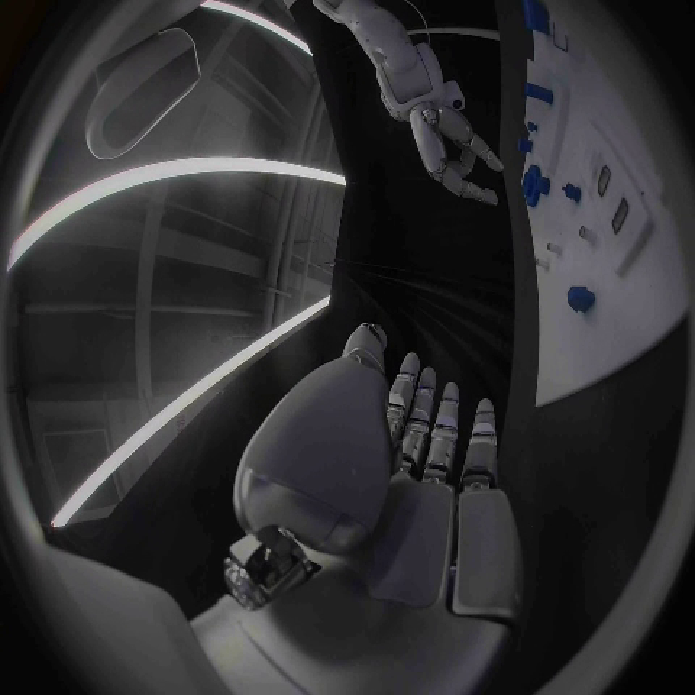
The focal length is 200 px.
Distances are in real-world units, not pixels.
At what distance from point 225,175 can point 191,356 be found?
1547 mm

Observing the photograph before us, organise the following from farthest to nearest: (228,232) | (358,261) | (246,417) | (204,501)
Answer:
1. (228,232)
2. (358,261)
3. (246,417)
4. (204,501)

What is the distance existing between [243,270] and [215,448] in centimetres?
173.9

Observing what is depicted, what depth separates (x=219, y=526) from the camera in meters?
0.445

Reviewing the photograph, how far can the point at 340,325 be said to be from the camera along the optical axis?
4.162 feet

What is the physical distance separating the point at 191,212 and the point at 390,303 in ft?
6.391

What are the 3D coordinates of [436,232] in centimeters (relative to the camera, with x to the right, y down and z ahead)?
(50.6, -54.9, 104.1)

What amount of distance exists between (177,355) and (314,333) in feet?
5.113

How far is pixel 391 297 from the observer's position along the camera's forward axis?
1137 millimetres

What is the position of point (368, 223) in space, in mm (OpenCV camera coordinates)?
(123, -697, 1289)

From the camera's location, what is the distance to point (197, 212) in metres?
1.418

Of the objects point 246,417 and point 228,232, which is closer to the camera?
point 246,417

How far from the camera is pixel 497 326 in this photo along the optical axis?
800 mm

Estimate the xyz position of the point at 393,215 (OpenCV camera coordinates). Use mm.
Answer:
(278, -703, 1187)

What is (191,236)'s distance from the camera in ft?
4.444

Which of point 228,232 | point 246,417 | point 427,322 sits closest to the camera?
point 246,417

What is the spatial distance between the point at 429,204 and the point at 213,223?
1.976 meters

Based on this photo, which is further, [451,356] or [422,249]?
[422,249]

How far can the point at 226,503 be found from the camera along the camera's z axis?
0.491m

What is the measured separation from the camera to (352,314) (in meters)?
1.241

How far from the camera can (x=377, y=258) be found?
1.252 metres

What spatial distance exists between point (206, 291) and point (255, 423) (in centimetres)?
161.1

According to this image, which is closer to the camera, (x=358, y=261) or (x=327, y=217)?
(x=358, y=261)
